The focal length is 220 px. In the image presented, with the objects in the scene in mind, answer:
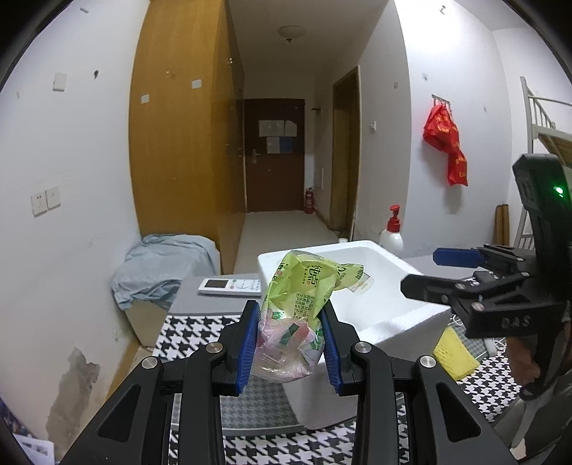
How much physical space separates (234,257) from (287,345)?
2099 mm

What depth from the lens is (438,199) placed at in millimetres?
1341

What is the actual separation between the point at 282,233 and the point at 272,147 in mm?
1636

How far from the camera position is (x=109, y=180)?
35.22 inches

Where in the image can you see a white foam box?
(393,315)

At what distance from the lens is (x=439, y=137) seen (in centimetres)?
104.5

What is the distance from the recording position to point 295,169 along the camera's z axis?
3.681 metres

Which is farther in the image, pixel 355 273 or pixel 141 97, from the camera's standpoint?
pixel 141 97

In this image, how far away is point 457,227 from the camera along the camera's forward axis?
4.802ft

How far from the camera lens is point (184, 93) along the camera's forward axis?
0.973 metres

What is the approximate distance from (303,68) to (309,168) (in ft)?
6.097

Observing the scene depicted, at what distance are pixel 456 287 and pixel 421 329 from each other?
0.245 feet

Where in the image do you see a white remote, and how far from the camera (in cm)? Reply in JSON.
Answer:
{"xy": [231, 286], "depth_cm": 46.7}

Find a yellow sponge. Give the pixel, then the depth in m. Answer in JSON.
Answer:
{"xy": [456, 354], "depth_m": 0.255}

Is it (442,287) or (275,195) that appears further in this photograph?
(275,195)

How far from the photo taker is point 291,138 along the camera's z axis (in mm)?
3443

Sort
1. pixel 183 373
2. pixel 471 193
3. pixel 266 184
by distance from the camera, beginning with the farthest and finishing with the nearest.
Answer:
pixel 266 184, pixel 471 193, pixel 183 373

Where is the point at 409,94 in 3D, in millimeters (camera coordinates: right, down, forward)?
(813, -1029, 1033)

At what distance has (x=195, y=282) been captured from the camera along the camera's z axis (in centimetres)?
50.2

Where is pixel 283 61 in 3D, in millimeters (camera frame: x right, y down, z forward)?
(-69, -2891, 2477)

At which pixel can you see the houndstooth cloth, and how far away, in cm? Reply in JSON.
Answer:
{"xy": [193, 333], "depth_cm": 35.1}
